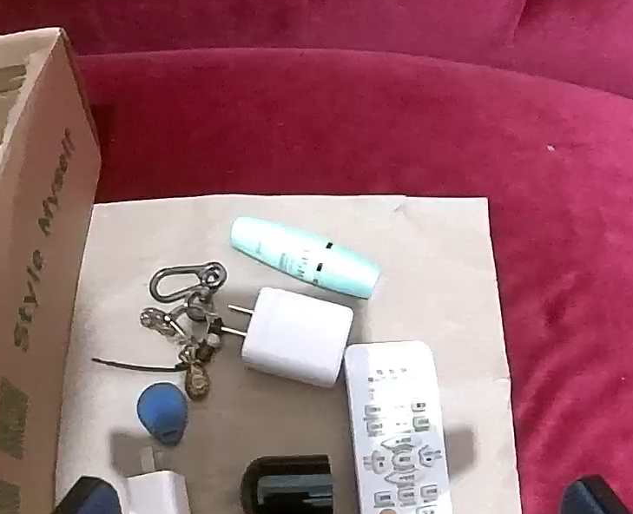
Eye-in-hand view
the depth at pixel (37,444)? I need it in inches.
8.9 inches.
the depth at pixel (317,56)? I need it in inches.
16.8 inches.
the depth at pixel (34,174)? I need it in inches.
9.3 inches.
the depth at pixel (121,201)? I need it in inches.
13.1 inches.
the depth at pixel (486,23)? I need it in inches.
16.4 inches.
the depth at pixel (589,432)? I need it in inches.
11.0 inches.
